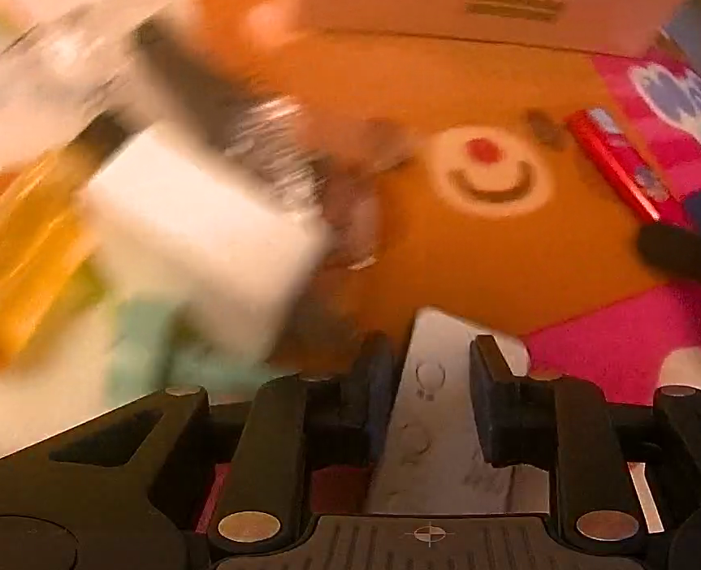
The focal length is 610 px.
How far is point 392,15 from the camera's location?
0.725 feet

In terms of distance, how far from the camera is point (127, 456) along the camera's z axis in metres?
0.08

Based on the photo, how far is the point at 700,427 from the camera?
0.08 meters

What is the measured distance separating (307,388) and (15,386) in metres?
0.09

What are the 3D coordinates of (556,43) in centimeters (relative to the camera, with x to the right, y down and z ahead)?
(9.5, -11.2, 25.7)

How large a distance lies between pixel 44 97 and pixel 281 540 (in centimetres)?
17.0

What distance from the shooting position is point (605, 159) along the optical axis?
0.744ft

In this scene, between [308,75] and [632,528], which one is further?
[308,75]

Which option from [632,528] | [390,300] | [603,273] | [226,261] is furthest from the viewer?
[603,273]

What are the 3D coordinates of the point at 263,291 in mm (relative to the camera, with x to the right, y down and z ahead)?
(-17, 2, 120)

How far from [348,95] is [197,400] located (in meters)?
0.15

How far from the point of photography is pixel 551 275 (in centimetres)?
20.3

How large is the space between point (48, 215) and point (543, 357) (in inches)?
5.94

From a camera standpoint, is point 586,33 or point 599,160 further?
point 586,33

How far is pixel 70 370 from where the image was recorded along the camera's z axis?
14.5 cm

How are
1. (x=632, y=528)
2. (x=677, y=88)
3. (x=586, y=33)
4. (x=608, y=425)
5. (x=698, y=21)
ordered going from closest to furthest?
(x=632, y=528), (x=608, y=425), (x=586, y=33), (x=677, y=88), (x=698, y=21)

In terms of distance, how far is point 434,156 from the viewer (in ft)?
0.70

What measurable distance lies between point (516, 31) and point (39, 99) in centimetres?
19.7

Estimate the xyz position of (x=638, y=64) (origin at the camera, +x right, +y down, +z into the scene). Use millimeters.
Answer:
(156, -118, 290)

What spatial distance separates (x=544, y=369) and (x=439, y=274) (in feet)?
0.15

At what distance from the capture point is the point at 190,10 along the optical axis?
0.21 meters

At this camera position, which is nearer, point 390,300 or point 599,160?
point 390,300

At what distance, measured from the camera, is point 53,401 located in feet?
0.46
